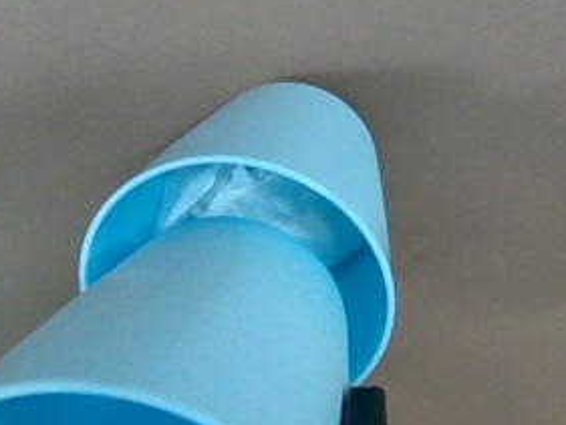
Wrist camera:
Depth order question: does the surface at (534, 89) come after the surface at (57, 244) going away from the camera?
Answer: No
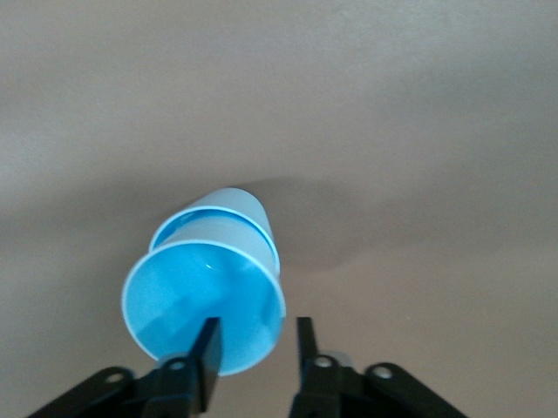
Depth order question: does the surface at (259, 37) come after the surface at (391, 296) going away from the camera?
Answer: No
